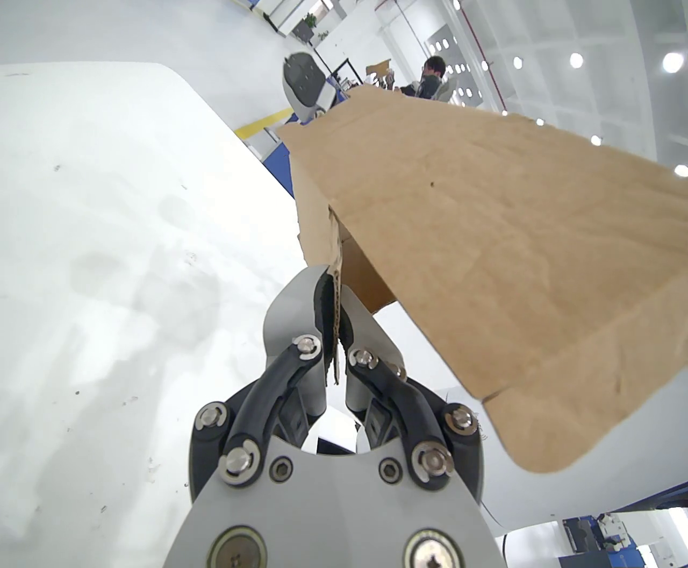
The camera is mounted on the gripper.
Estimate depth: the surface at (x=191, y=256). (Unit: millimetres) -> roughly 349 mm
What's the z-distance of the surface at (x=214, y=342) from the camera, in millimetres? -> roughly 315 mm
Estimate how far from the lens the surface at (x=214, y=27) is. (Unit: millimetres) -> roughly 2945 mm
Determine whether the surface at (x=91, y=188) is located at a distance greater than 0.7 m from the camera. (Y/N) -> N
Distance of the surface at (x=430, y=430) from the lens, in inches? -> roughly 2.6 in
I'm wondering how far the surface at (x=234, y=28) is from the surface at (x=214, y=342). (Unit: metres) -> roughly 5.296 m
